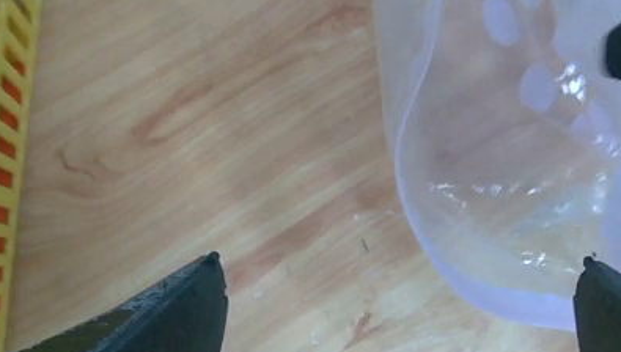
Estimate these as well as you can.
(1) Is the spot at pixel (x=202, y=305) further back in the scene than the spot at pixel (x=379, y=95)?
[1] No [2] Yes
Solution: 1
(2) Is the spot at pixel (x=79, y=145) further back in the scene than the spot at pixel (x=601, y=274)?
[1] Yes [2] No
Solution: 1
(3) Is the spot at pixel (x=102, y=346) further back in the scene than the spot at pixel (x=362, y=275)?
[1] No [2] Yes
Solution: 1
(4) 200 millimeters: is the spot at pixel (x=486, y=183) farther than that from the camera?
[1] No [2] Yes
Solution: 2
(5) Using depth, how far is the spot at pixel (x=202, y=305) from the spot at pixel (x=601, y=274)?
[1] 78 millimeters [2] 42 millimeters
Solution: 1
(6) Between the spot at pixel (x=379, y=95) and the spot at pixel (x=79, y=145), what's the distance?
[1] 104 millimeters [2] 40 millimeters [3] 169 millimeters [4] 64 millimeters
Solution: 3
